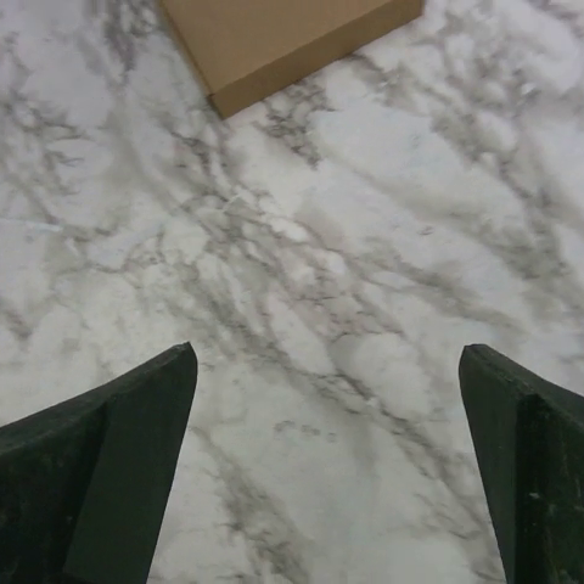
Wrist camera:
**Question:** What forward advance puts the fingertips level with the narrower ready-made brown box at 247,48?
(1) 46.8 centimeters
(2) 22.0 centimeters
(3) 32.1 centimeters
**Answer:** (3)

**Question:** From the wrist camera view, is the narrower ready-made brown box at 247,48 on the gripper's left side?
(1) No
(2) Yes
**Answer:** (2)

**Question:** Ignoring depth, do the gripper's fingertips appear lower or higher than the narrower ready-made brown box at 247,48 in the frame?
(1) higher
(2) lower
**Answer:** (2)

